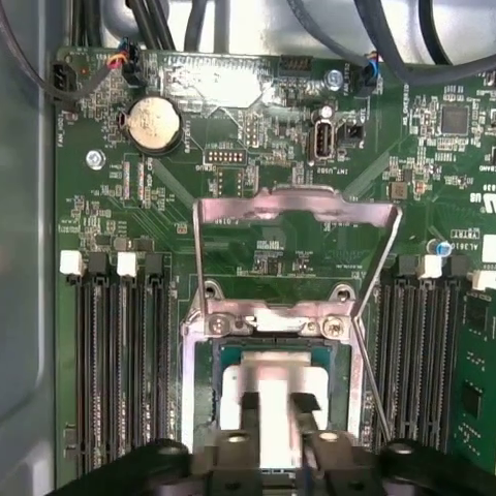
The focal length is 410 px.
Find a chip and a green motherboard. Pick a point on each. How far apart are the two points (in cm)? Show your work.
Chip: pixel (455, 116), depth ≈ 17.1 cm
Green motherboard: pixel (471, 315), depth ≈ 16.3 cm
Offset across the image ≈ 8.3 cm
Depth offset = 17.1 − 16.3 = 0.8 cm
Total distance = √(offset across the image² + depth offset²) = √(8.3² + 0.8²) = 8.3 cm
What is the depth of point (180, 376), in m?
0.171
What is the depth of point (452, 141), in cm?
17.2
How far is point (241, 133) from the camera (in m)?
0.168
